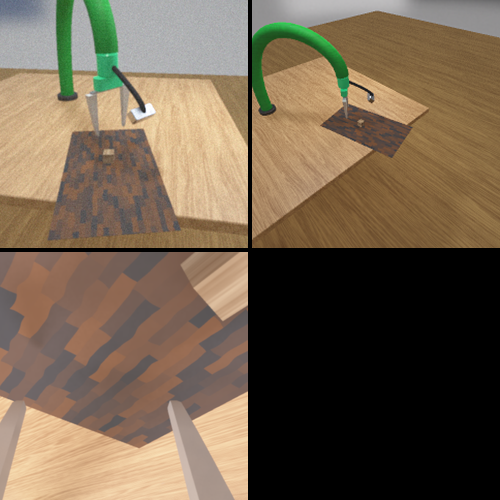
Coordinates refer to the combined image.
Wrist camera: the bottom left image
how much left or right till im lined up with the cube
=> Right 5.7 cm
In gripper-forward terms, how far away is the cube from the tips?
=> 1.2 cm
